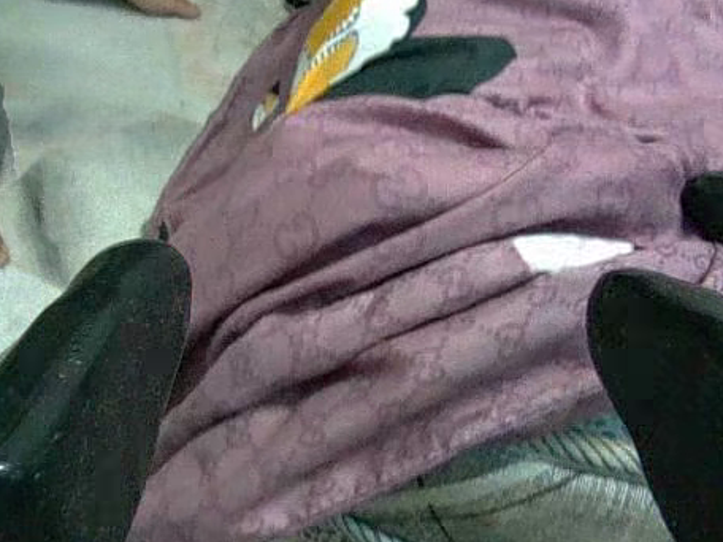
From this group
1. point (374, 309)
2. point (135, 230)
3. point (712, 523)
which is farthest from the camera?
point (135, 230)

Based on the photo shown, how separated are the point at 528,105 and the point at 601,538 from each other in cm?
17.3

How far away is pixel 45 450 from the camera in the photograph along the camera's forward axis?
0.187ft

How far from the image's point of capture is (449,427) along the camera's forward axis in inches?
6.98

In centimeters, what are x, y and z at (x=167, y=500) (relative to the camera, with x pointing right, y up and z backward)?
(-6.2, -7.3, -20.4)

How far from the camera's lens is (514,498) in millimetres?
211

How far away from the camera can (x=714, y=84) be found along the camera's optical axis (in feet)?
1.072

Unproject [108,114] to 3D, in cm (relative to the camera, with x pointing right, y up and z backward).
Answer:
(-33.5, 20.6, -82.3)

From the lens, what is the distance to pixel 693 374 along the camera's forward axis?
0.076 meters

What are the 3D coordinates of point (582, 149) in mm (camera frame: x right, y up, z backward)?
(72, 40, -206)

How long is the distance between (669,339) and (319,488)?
12.6 centimetres

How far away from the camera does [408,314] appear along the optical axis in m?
0.175

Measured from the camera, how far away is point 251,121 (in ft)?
2.753

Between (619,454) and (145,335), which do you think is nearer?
(145,335)

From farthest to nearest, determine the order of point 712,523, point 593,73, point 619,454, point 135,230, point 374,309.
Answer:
1. point 135,230
2. point 593,73
3. point 619,454
4. point 374,309
5. point 712,523

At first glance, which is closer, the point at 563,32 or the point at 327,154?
the point at 327,154

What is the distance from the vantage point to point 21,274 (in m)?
0.672

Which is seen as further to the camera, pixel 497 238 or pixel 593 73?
pixel 593 73

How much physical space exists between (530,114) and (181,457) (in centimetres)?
19.7

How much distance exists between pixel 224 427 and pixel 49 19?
92.2cm

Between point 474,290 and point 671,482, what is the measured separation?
3.64 inches

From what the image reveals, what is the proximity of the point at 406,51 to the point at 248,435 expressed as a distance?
21.4 centimetres

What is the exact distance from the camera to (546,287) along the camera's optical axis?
169 millimetres
